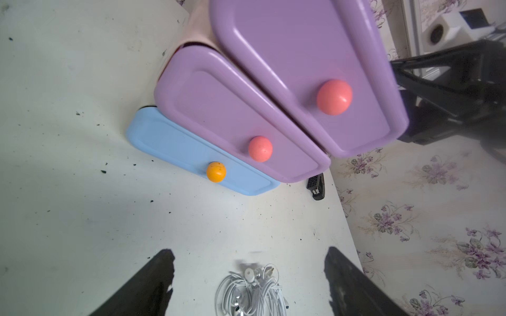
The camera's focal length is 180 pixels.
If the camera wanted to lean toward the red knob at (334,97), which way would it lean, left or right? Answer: right
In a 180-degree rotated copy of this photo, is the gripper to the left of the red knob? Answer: no
